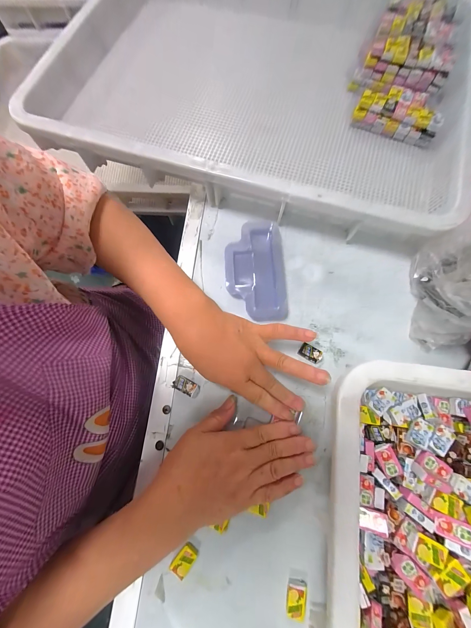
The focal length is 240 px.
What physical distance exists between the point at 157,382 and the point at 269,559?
219 millimetres

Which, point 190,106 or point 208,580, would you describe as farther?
point 190,106

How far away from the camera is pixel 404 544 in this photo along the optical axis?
0.199 meters

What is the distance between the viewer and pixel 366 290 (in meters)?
0.329

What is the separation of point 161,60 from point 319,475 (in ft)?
2.895

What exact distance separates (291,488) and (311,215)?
0.346 meters

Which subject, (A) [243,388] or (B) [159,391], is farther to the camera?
(B) [159,391]

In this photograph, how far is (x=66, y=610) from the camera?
17.7cm

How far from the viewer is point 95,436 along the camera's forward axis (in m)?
0.209

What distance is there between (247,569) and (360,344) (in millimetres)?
275

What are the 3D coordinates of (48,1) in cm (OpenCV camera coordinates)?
(-42.7, -70.2, 57.7)

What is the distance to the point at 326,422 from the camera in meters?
0.277

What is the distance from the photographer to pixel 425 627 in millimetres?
188

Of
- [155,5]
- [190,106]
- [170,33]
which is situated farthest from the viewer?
[190,106]

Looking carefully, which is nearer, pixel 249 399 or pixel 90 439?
pixel 90 439

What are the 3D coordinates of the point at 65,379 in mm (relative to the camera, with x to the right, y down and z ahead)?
(-133, 53, 182)

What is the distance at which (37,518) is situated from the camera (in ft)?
0.569

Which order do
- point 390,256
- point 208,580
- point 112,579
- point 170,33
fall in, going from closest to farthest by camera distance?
point 112,579 < point 208,580 < point 390,256 < point 170,33

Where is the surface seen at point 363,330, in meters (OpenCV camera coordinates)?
(0.162, 0.024, 0.313)

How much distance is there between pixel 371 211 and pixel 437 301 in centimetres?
12.8

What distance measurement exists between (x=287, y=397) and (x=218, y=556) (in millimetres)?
176

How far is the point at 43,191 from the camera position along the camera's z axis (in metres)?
0.211

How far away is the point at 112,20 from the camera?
1.502ft
